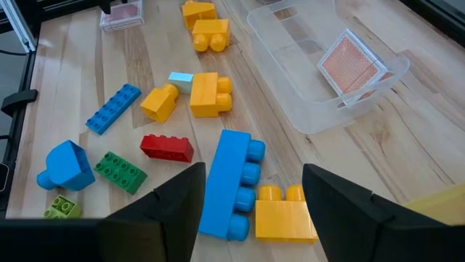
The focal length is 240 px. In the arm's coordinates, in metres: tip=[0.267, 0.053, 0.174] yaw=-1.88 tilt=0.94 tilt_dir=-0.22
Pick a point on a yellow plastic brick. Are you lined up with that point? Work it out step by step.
Yellow plastic brick: pixel (283, 221)
Where the gripper would land if it went straight down: (262, 233)
Offset right in the picture ≈ 0.023 m
Offset up in the picture ≈ 0.011 m
Picture right, in the arm's axes = (cos(yaw), sin(yaw)) = (cos(-1.88), sin(-1.88)) = (-0.304, -0.953)
Picture up, in the arm's axes = (-sin(yaw), cos(yaw)) = (0.953, -0.304)
Move = offset right × picture right + offset up × picture up = 0.023 × (-0.304, -0.953) + 0.011 × (0.953, -0.304) = (0.003, -0.025) m
Goal = tip + move = (0.267, 0.053) + (0.003, -0.025) = (0.270, 0.028) m
Length of the move = √(0.003² + (-0.025)²) = 0.025 m
Lined up (within 0.02 m)? 0.025 ≥ 0.02, so no
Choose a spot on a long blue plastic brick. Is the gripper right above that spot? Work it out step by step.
Long blue plastic brick: pixel (100, 121)
Where the gripper would land if it went straight down: (262, 233)
Offset right in the picture ≈ -0.241 m
Offset up in the picture ≈ 0.171 m
Picture right, in the arm's axes = (cos(yaw), sin(yaw)) = (cos(-1.88), sin(-1.88)) = (-0.304, -0.953)
Picture up, in the arm's axes = (-sin(yaw), cos(yaw)) = (0.953, -0.304)
Move = offset right × picture right + offset up × picture up = -0.241 × (-0.304, -0.953) + 0.171 × (0.953, -0.304) = (0.236, 0.178) m
Goal = tip + move = (0.267, 0.053) + (0.236, 0.178) = (0.503, 0.231) m
Length of the move = √(0.236² + 0.178²) = 0.296 m
Lined up (within 0.02 m)? 0.296 ≥ 0.02, so no
